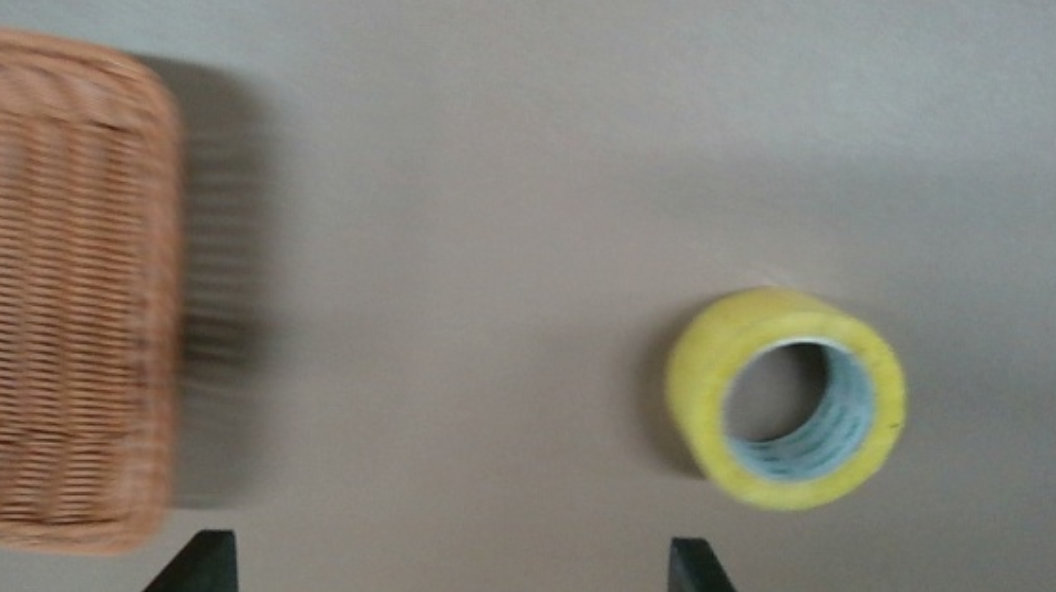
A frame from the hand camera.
**Before I do anything, I need to know how wide the tape is.
[A] 122 millimeters
[B] 26 millimeters
[C] 56 millimeters**
[A]

**What's the length of the vector from the basket at (33, 144) to the tape at (810, 466)?
[A] 839 millimeters
[B] 435 millimeters**
[B]

**How far does the tape lie from the point of view of this shot?
[A] 187 millimeters
[B] 387 millimeters**
[B]

**How far does the camera sit from the basket?
[A] 1631 millimeters
[B] 174 millimeters
[C] 774 millimeters
[D] 368 millimeters**
[D]

